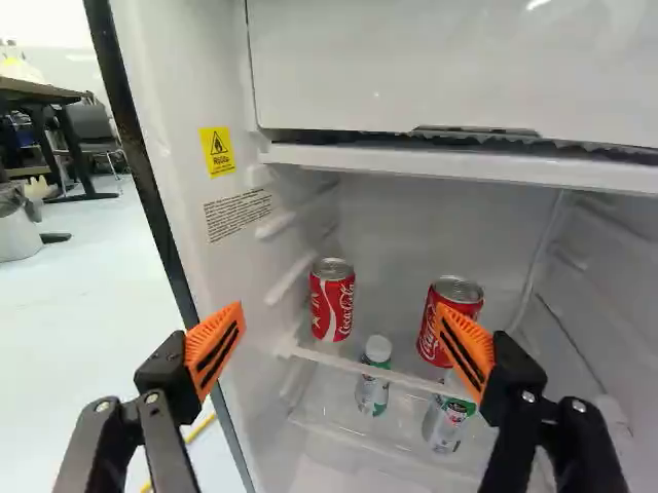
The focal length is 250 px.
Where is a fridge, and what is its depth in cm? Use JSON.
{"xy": [478, 120], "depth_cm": 16.3}
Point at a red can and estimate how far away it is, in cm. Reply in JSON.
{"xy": [332, 276], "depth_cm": 29.5}
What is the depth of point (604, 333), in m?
0.292
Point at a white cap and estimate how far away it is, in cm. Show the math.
Pixel: (377, 346)
Opposite edges: (378, 335), (378, 362)
Apparent size = 362 - 335 = 27 px
Real size: about 3.9 cm
Depth = focal length * real size / apparent size = 250 * 3.9 / 27 = 36.1 cm
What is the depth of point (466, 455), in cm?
36.5
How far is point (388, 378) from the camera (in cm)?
28.9
